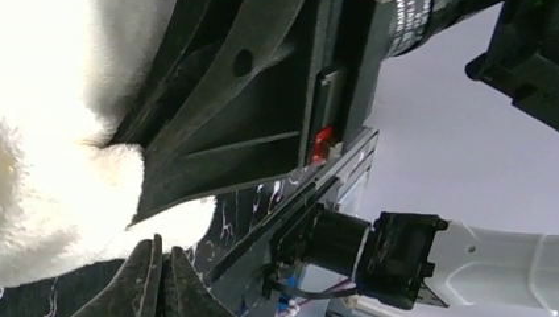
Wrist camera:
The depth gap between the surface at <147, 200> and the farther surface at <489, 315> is 66.5 cm.
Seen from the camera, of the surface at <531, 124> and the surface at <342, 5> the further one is the surface at <531, 124>.
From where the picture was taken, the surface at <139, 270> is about 11.3 cm away.
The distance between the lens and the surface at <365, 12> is 19.5 cm.
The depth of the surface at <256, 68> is 19.0 cm.
